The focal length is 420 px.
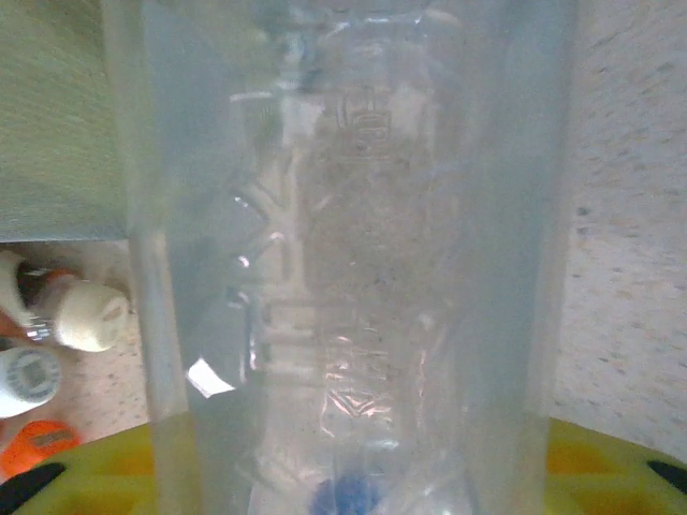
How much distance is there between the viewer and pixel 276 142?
0.627 feet

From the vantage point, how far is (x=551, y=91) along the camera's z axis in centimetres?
18.7

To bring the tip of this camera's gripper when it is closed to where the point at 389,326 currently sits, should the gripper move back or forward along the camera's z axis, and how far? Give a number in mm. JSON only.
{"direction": "forward", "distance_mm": 98}

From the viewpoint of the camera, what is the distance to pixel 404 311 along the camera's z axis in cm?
19.0

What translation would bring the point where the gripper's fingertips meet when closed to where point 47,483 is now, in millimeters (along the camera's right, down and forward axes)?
(-43, -4, -35)

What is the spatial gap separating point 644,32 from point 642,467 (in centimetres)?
19.6

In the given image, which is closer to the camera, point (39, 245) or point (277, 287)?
point (277, 287)

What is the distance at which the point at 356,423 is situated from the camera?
7.55 inches

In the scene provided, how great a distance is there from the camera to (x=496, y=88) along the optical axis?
0.188 metres

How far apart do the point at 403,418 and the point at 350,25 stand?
0.179 meters

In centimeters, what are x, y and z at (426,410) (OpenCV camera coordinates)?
(3.7, 6.8, 19.1)

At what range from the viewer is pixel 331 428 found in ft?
0.633

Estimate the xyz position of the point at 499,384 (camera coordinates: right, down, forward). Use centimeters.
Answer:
(7.1, 5.6, 19.1)

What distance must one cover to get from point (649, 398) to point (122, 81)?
27.6 cm

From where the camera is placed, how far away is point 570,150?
18.6cm

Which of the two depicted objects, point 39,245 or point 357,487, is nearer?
point 357,487

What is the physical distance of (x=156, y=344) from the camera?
213 mm

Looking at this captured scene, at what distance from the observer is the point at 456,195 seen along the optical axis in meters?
0.187

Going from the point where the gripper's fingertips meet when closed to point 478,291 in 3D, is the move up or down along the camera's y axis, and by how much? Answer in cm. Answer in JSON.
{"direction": "up", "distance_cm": 2.1}

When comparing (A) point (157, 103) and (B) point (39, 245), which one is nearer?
(A) point (157, 103)

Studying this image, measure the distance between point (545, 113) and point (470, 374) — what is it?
12.3 centimetres

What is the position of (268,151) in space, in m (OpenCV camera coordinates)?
(-0.035, -0.050, 0.192)

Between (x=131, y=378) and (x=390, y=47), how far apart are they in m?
0.210

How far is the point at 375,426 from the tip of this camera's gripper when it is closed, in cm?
10.7

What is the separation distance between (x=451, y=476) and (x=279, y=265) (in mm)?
124
